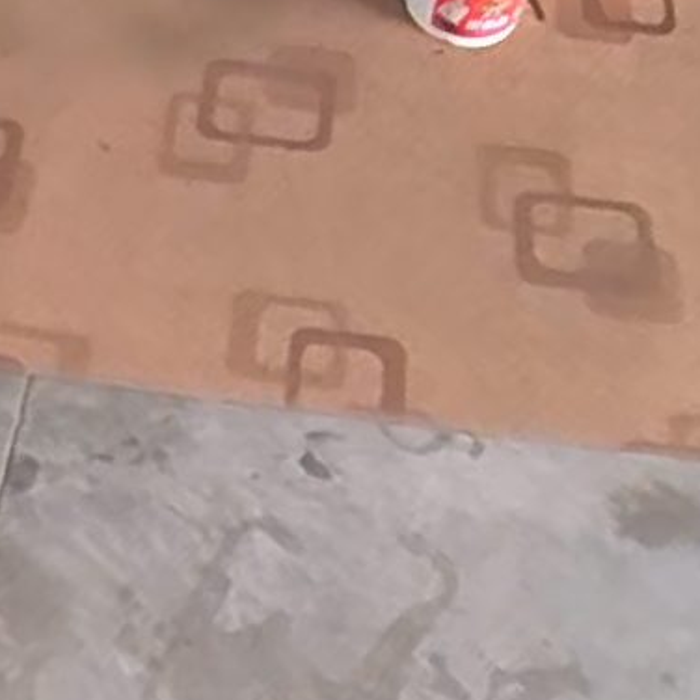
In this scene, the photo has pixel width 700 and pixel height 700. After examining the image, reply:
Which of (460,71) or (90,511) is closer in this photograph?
(90,511)

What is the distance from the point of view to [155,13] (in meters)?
1.648

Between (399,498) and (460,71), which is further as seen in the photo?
(460,71)

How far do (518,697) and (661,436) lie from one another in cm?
34.4

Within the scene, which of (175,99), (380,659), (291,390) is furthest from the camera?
(175,99)

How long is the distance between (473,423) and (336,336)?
188 millimetres

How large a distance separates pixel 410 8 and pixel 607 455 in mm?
670

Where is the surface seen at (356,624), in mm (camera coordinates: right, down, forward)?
(5, 277, 1296)

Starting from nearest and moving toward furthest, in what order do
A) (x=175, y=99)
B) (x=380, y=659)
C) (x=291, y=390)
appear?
(x=380, y=659)
(x=291, y=390)
(x=175, y=99)

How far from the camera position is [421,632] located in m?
1.300

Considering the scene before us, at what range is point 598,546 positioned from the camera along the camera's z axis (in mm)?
1372

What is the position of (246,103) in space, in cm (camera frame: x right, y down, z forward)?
(-13.4, -32.1, 157.6)

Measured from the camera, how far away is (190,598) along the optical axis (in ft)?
4.223

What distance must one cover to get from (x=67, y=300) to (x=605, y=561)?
66.1cm

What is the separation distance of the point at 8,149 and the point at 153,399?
37.6 cm

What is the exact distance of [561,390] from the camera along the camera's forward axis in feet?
4.733

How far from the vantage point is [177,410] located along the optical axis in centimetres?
136.6

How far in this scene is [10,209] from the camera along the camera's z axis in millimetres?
1452

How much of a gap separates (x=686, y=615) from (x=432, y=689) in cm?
28.2

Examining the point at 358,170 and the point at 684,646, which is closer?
the point at 684,646

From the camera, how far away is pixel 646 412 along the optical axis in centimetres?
144.2

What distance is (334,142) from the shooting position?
61.53 inches

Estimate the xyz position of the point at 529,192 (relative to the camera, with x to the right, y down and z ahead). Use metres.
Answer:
(0.226, -0.200, 1.559)
